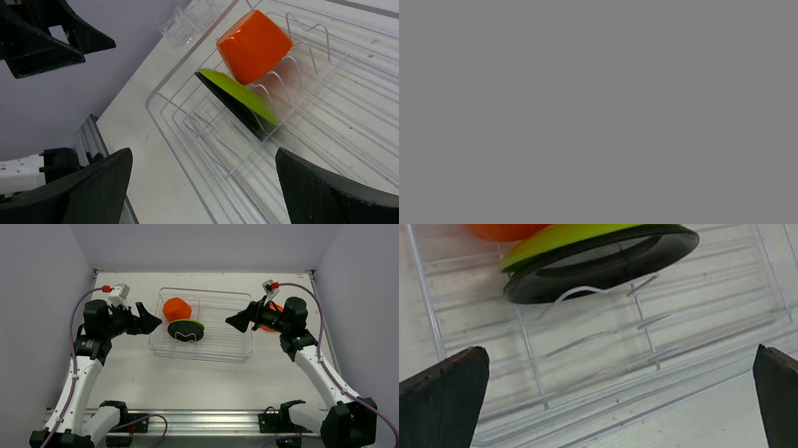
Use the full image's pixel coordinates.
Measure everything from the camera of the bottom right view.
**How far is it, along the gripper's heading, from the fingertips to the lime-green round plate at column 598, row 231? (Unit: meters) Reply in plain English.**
Counting only the direction the gripper points, the lime-green round plate at column 598, row 231 is ahead of the jaw tips by 0.155 m.

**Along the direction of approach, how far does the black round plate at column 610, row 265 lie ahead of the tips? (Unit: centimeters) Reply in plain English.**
Only counting the approach direction, the black round plate at column 610, row 265 is forward of the fingertip plane by 16.0 cm.

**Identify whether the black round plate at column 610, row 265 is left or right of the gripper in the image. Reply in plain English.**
In this image, the black round plate at column 610, row 265 sits on the gripper's left.

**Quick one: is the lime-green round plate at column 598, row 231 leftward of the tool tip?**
Yes.

